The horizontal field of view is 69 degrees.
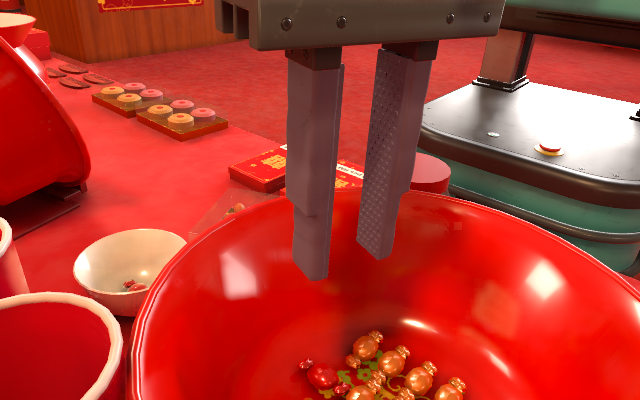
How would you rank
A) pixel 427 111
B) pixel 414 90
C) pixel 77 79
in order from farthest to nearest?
pixel 77 79, pixel 427 111, pixel 414 90

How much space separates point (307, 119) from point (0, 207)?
63.8 centimetres

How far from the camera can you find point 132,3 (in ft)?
7.35

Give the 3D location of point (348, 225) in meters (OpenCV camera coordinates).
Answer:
(0.027, 0.024, 0.439)

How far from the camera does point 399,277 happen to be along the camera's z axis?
1.490 ft

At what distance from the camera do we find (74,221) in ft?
2.14

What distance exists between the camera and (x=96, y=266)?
1.672 ft

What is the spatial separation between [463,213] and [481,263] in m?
0.05

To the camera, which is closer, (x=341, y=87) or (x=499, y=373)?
(x=341, y=87)

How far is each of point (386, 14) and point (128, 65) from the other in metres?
2.28

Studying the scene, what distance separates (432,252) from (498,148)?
16.79 inches

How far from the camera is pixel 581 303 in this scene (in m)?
0.35

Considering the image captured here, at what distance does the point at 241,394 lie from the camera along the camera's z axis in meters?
0.37

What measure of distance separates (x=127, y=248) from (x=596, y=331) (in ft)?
1.54

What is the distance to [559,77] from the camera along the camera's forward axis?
2465 millimetres

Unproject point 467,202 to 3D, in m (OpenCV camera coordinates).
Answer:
(0.138, 0.002, 0.434)

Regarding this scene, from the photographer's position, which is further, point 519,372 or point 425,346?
point 425,346

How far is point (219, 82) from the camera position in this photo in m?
2.03

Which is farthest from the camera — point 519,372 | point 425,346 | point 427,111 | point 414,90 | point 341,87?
point 427,111

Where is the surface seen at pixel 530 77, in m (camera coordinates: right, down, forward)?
(1.103, -0.642, 2.429)

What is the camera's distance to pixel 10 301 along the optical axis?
26.7 cm

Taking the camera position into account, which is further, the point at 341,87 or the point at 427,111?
the point at 427,111

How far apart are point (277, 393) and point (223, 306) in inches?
3.53
